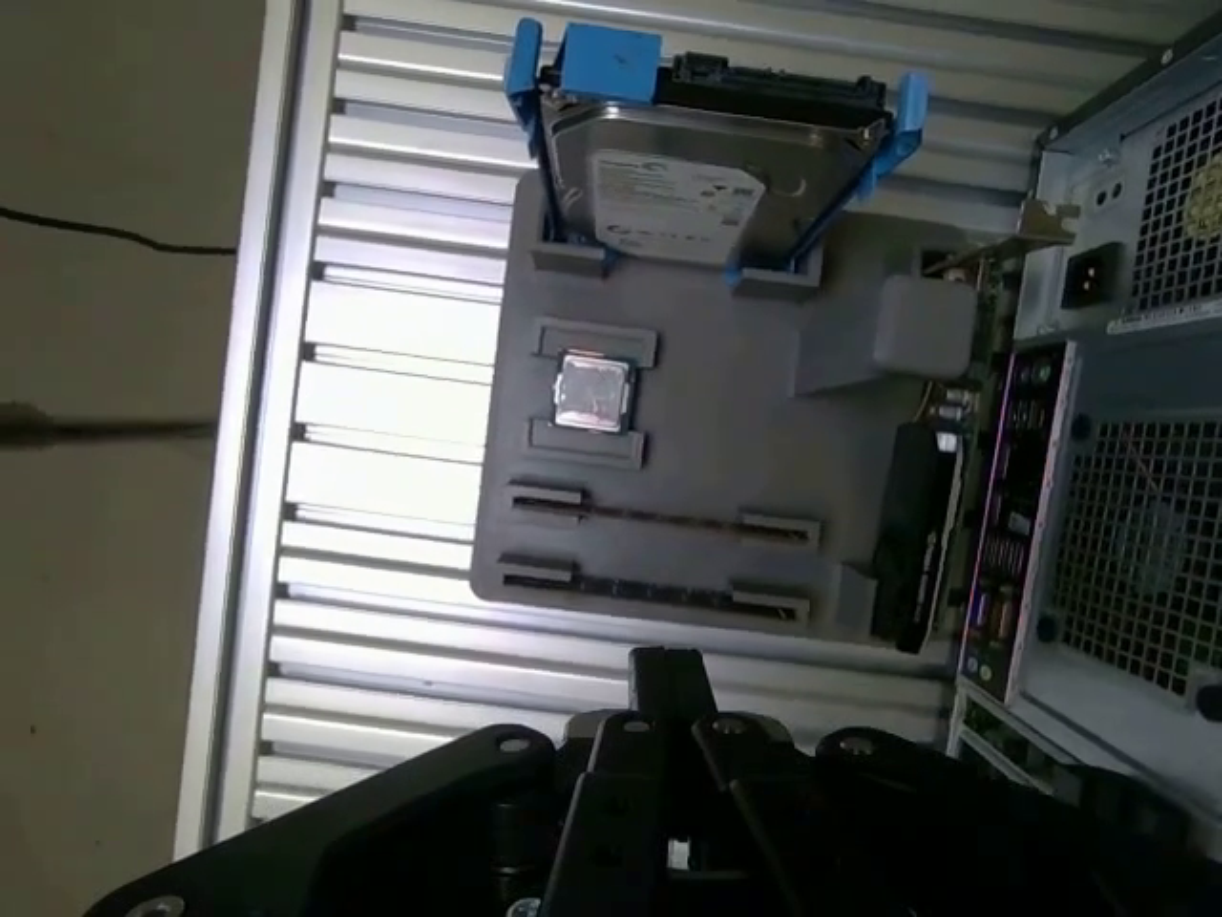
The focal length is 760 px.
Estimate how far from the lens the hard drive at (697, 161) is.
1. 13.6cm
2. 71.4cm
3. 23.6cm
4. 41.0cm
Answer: 3.
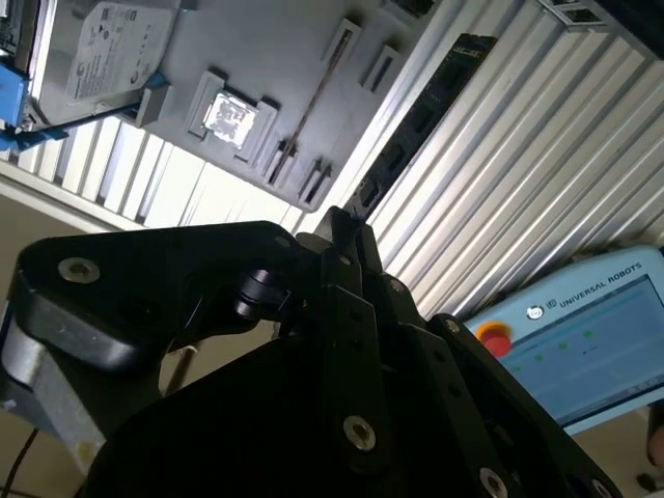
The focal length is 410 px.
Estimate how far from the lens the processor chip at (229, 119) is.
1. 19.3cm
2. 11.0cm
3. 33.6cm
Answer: 3.
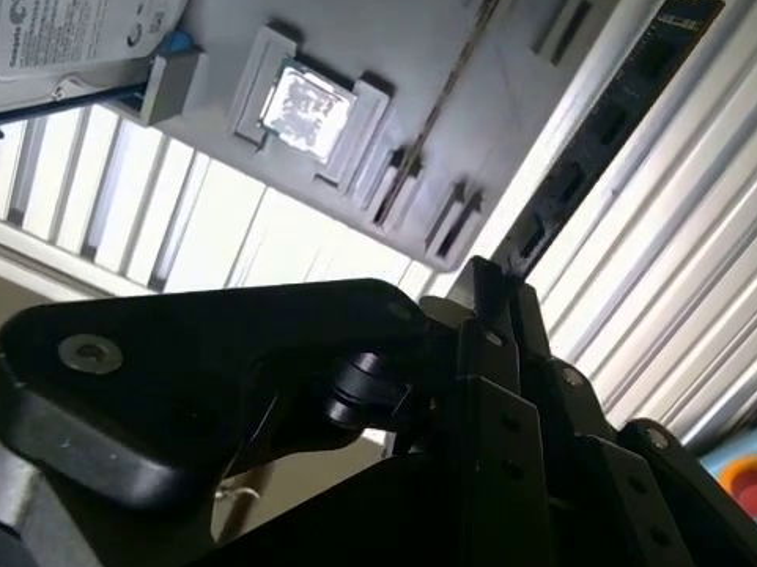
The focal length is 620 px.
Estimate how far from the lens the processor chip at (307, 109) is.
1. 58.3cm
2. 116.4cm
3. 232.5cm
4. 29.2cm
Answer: 4.
